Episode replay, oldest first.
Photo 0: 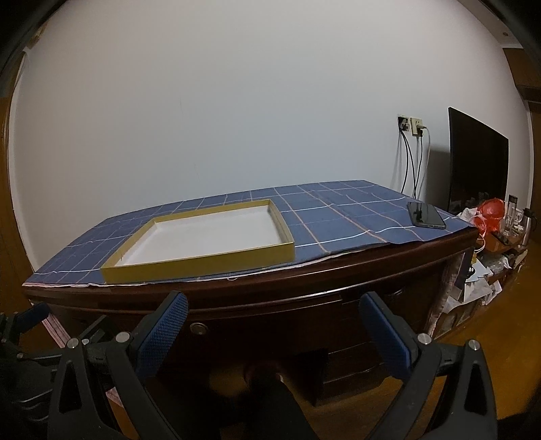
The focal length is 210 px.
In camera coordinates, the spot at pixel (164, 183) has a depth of 74 cm.
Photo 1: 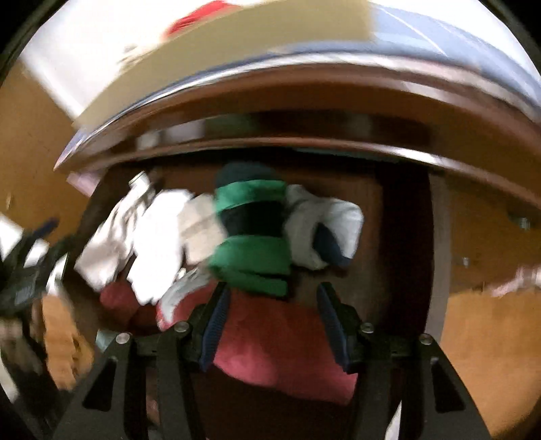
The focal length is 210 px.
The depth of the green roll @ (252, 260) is 15 cm.
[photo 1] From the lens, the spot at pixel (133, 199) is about 24 cm away.
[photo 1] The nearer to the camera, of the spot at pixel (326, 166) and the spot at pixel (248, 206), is the spot at pixel (248, 206).
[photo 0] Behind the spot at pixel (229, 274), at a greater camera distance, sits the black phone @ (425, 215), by 10 cm.
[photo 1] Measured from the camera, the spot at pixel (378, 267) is 15 cm away.
